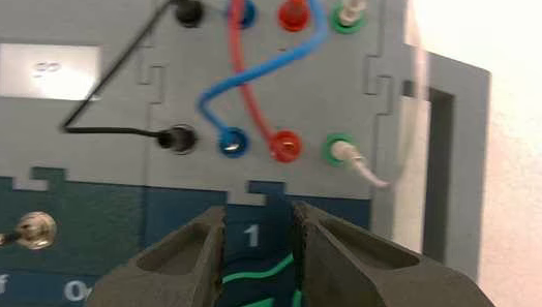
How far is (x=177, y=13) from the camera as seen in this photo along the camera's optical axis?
0.18m

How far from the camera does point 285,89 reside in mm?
194

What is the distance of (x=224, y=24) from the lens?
19.2 centimetres

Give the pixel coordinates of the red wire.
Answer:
(236, 41)

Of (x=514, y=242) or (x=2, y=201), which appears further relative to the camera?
(x=514, y=242)

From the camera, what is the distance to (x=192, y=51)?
192 mm

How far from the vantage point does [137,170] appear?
19.3cm

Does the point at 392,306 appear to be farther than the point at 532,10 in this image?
No

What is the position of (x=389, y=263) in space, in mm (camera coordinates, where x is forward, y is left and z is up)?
(96, -25, -23)

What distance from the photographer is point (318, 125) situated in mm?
194

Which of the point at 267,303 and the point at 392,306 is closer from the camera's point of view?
the point at 392,306

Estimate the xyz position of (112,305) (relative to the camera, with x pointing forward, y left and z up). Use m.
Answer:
(0.072, 0.027, -0.026)

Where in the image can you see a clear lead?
(421, 74)

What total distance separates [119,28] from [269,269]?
0.405 ft

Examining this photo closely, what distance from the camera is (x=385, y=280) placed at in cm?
8.6

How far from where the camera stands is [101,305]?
7.2cm

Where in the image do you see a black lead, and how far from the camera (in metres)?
[113, 70], 0.191 metres

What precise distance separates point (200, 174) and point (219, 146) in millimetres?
15

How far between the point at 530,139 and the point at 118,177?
23.9 cm

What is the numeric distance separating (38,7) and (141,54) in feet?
0.17
